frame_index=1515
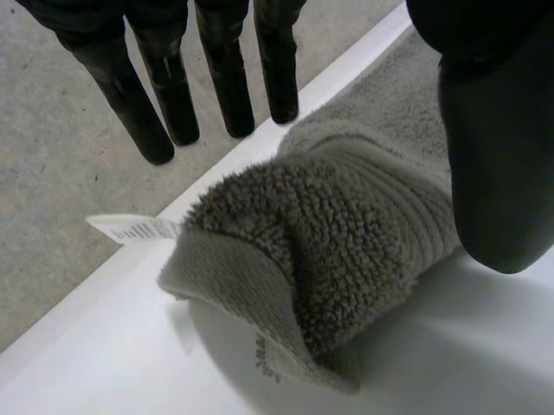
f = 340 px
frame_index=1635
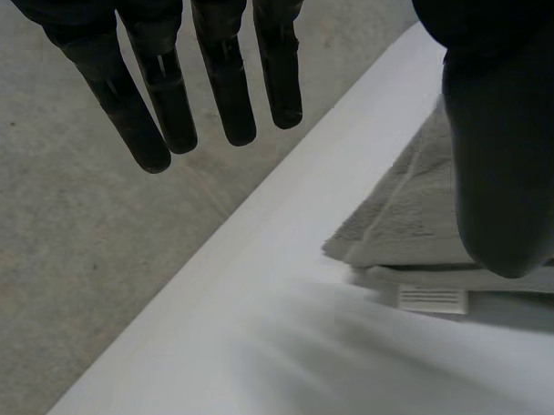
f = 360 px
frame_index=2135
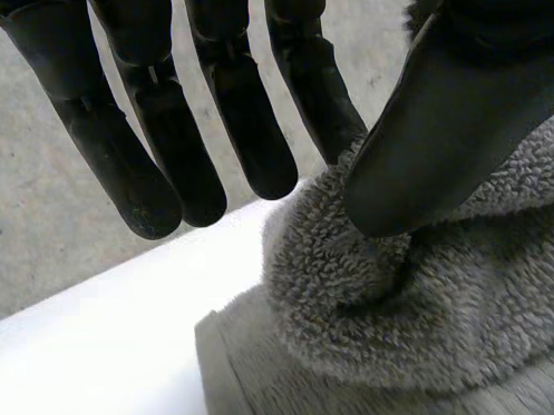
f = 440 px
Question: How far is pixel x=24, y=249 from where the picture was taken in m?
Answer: 0.547

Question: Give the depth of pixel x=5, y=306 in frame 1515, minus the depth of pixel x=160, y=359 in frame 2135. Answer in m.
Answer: 0.144

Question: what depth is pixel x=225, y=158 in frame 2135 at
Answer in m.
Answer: 0.665

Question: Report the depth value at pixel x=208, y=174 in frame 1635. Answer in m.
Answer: 0.628

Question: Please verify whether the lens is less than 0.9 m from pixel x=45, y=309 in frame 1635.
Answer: yes

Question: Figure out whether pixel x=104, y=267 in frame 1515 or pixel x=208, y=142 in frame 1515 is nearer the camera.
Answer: pixel x=104, y=267 in frame 1515

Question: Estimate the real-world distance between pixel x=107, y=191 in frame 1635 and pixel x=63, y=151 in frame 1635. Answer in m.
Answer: 0.082

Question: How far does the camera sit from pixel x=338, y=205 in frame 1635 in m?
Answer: 0.412

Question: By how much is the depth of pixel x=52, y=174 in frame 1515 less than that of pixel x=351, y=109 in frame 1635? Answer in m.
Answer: 0.194

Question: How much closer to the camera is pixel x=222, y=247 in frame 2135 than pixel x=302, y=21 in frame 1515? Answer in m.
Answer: 0.115

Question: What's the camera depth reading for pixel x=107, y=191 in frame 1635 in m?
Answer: 0.547

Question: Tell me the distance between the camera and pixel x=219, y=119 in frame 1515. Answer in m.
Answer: 0.575

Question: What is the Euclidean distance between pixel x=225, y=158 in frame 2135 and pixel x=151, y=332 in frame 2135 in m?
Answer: 0.356

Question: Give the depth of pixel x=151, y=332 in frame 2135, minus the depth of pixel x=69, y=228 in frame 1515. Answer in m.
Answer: -0.126

